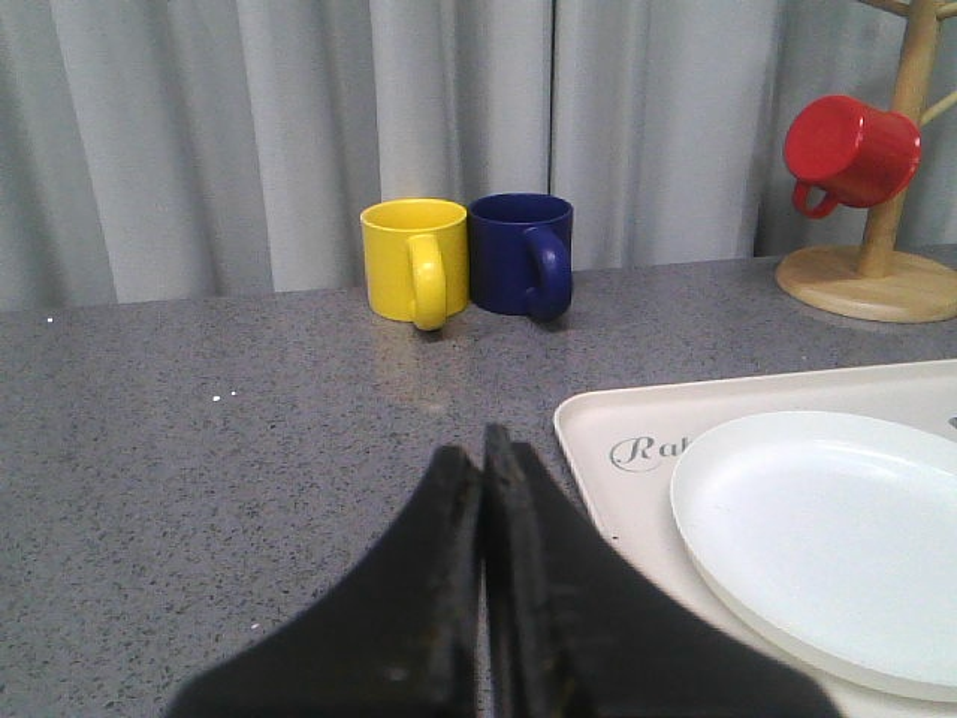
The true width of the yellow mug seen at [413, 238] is 8.4 cm.
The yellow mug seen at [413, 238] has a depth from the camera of 56.6 cm.
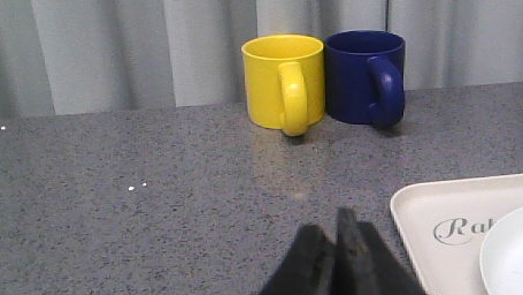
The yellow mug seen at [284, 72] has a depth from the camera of 56.2 cm.
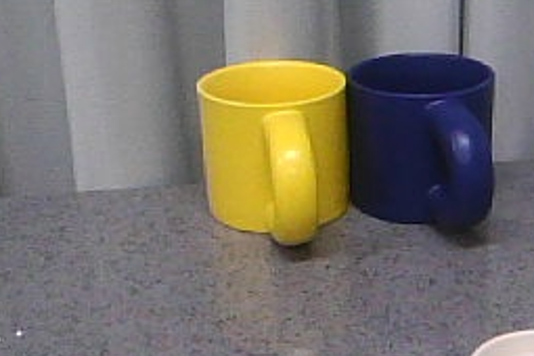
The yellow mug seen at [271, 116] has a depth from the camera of 56.7 cm.
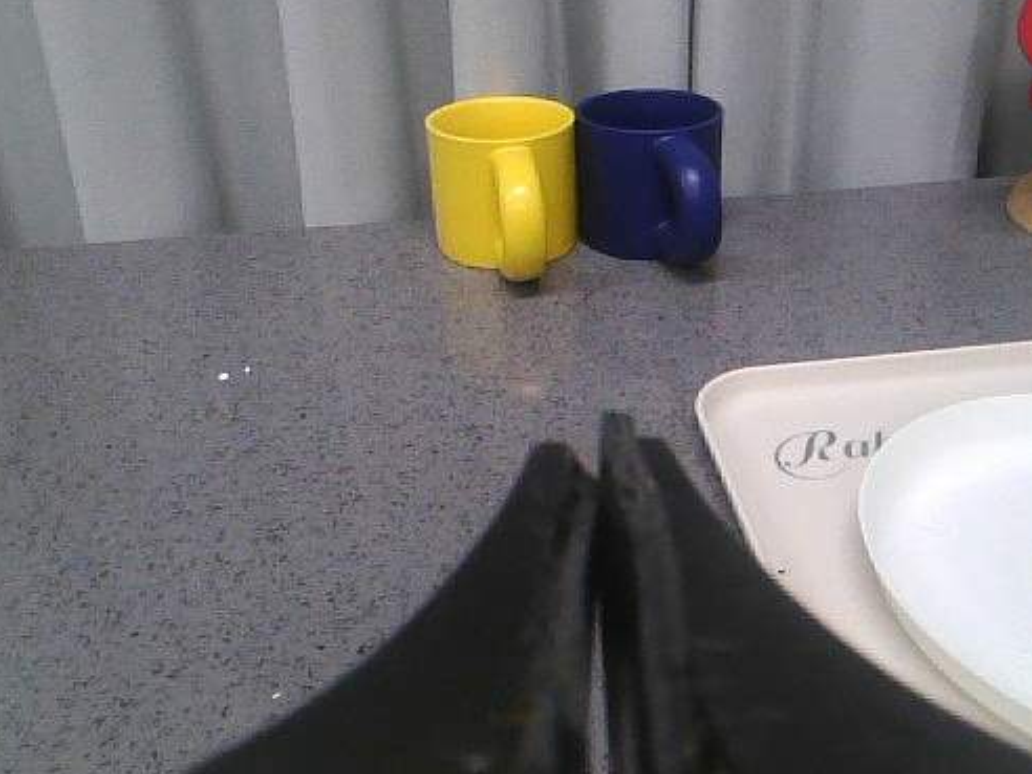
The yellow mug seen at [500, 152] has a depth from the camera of 56.7 cm.
